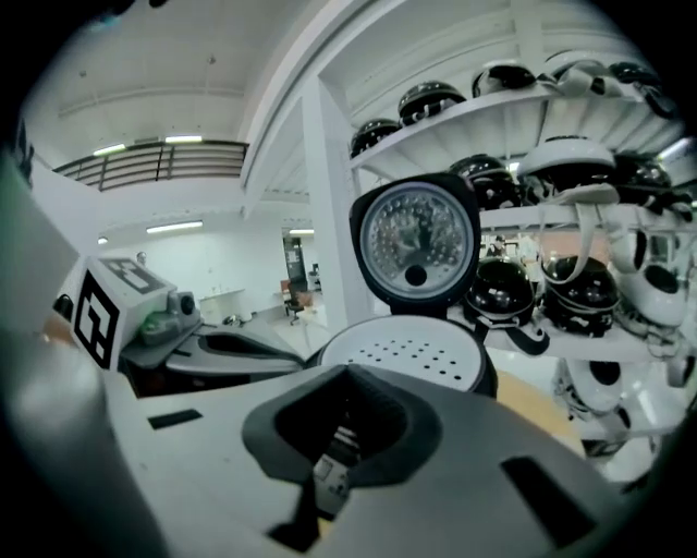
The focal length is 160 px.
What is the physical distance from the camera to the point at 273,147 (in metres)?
1.36

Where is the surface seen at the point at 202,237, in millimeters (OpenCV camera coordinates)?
(-3204, -948, 2811)

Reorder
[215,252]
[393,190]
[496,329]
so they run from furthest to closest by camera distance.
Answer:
1. [215,252]
2. [496,329]
3. [393,190]

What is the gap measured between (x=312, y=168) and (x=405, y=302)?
953 mm

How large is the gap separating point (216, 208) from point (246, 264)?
1.40 metres

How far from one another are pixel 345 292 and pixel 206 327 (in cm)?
75.6

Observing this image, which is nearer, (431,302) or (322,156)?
(431,302)

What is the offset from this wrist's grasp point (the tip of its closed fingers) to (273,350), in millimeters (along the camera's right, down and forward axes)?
(-60, 9, 26)

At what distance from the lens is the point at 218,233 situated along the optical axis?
3038 millimetres

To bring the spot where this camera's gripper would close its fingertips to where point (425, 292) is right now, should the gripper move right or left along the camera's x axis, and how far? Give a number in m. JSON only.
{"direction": "right", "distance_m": 0.164}

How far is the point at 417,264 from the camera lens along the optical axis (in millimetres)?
324

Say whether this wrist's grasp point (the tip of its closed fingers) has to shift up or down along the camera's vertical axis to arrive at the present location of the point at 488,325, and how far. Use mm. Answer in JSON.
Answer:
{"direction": "down", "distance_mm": 113}

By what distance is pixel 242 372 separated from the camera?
0.309 feet

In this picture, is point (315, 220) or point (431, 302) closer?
point (431, 302)

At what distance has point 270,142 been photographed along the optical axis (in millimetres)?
1312

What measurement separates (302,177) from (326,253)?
239.2 cm

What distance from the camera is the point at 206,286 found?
114.21 inches

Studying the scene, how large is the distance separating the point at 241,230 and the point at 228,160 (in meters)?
1.56

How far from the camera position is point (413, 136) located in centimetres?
53.4

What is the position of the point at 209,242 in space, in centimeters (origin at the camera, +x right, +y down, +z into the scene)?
(-306.3, -83.7, 292.4)

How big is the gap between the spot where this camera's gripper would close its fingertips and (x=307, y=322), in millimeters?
1731

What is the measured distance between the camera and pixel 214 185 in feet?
7.08

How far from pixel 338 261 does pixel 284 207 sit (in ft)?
11.57

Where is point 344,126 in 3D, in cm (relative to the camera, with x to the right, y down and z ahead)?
(-2.9, -96.6, 81.1)

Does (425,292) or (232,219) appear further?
(232,219)

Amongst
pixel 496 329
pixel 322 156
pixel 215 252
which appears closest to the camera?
pixel 496 329

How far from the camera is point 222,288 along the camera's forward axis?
3131 millimetres
